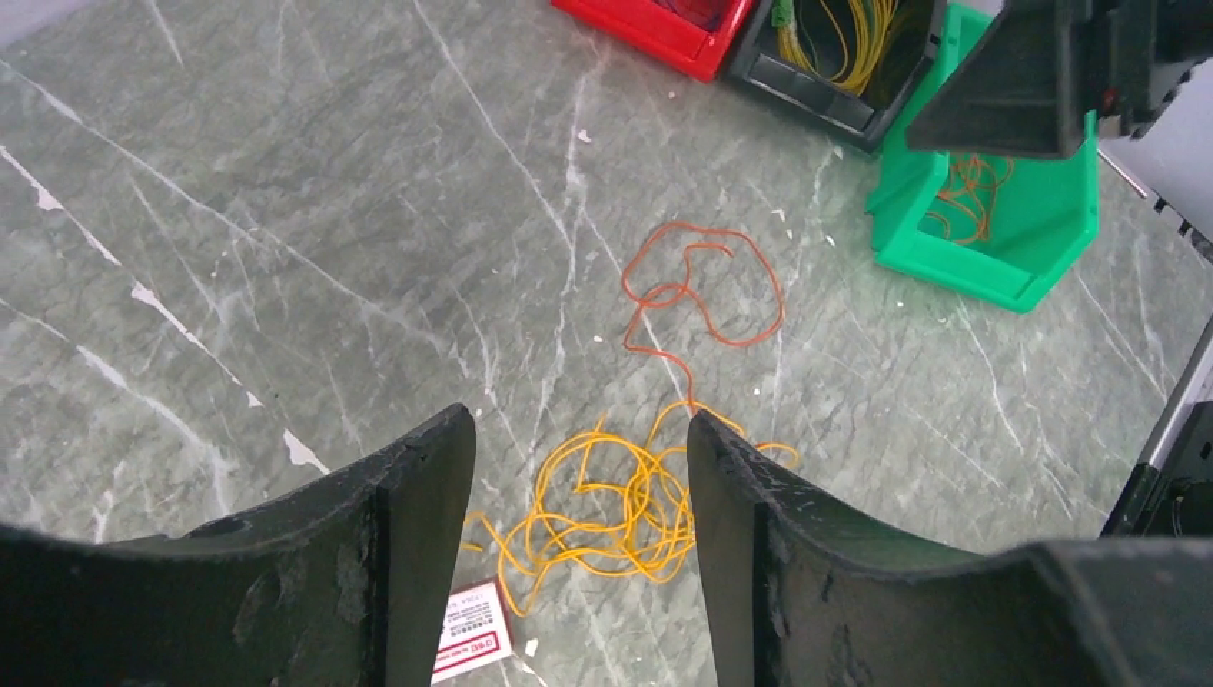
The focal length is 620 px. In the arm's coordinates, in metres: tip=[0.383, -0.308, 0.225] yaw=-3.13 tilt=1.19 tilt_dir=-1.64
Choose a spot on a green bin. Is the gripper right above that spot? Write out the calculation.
Green bin: pixel (1004, 268)
Going straight down, the gripper lands at: (515, 486)
Gap right in the image ≈ 0.314 m
Gap up in the image ≈ 0.146 m
Image right, in the arm's axes = (cos(yaw), sin(yaw)) = (cos(-3.13), sin(-3.13)) = (-1.000, -0.012)
Image up, in the arm's axes = (-sin(yaw), cos(yaw)) = (0.012, -1.000)
Move = gap right × image right + gap up × image up = 0.314 × (-1.000, -0.012) + 0.146 × (0.012, -1.000) = (-0.312, -0.150) m
New position = tip + move = (0.383, -0.308) + (-0.312, -0.150) = (0.071, -0.458) m
Distance to move = √((-0.312)² + (-0.150)²) = 0.346 m
Lined up (within 0.02 m)? 0.346 ≥ 0.02, so no
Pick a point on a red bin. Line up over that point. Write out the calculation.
Red bin: pixel (684, 29)
Going straight down, the gripper lands at: (515, 486)
Gap right in the image ≈ 0.089 m
Gap up in the image ≈ 0.290 m
Image right, in the arm's axes = (cos(yaw), sin(yaw)) = (cos(-3.13), sin(-3.13)) = (-1.000, -0.012)
Image up, in the arm's axes = (-sin(yaw), cos(yaw)) = (0.012, -1.000)
Move = gap right × image right + gap up × image up = 0.089 × (-1.000, -0.012) + 0.290 × (0.012, -1.000) = (-0.086, -0.291) m
New position = tip + move = (0.383, -0.308) + (-0.086, -0.291) = (0.297, -0.599) m
Distance to move = √((-0.086)² + (-0.291)²) = 0.303 m
Lined up before the move (within 0.02 m)? 0.303 ≥ 0.02, so no
